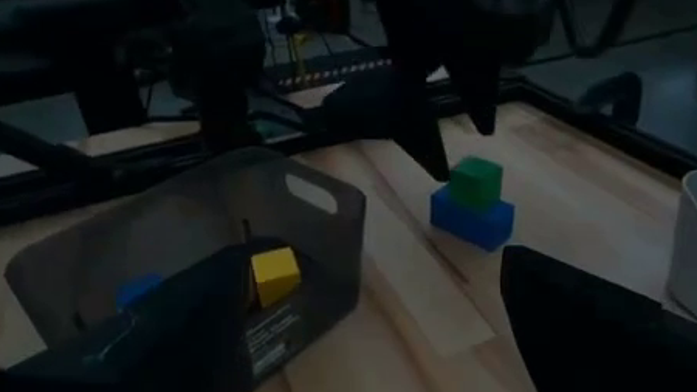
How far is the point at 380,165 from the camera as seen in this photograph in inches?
20.56

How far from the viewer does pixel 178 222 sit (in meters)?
0.375

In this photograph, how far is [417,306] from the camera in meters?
0.353

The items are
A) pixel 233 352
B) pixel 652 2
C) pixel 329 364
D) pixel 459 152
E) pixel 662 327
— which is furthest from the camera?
pixel 652 2

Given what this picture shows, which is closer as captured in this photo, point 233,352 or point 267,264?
point 233,352

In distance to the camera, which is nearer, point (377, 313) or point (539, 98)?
point (377, 313)

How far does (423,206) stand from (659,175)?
222 millimetres

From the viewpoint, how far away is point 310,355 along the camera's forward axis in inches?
12.69

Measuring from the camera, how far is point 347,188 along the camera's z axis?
0.338 m

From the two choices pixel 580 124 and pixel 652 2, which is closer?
pixel 580 124

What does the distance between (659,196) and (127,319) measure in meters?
0.477

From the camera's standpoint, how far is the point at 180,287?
0.267 feet

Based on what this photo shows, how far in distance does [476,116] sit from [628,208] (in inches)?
6.14

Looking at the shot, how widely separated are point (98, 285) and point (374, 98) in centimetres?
22.7

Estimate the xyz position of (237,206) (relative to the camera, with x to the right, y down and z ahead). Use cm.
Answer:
(-9.1, 0.9, 40.7)

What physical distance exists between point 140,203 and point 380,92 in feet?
0.608

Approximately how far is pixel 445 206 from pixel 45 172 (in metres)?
0.375

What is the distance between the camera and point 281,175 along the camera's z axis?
38.7 cm

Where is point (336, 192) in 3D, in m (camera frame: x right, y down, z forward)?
(-0.008, -0.002, 0.345)

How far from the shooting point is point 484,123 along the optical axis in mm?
400

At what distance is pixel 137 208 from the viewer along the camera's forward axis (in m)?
0.347

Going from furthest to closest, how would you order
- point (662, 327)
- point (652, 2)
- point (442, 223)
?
point (652, 2)
point (442, 223)
point (662, 327)

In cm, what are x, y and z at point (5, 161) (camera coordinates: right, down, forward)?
(-39.8, -3.9, 56.3)
